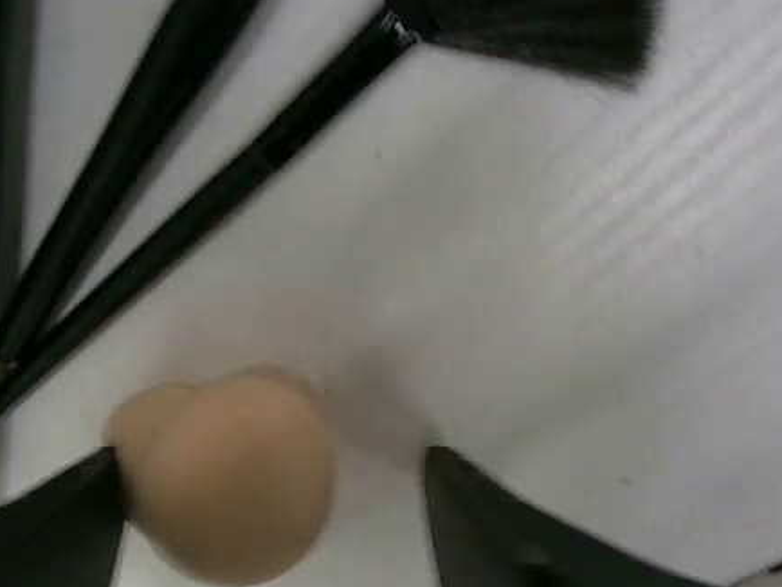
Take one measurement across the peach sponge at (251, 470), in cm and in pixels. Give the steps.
Real span ≈ 4.1 cm
Edge pixels: (129, 510), (334, 444)
Span in pixels = √((334 − 129)² + (510 − 444)²) = 215 px
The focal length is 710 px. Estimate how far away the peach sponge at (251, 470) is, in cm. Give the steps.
Distance from the camera = focal length × real span ÷ span in pixels = 710 × 4.1 ÷ 215 = 13.5 cm
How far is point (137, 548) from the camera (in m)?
0.18
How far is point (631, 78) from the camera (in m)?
0.11
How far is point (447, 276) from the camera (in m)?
0.13
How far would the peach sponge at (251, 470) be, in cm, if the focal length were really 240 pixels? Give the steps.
Distance from the camera = focal length × real span ÷ span in pixels = 240 × 4.1 ÷ 215 = 4.6 cm
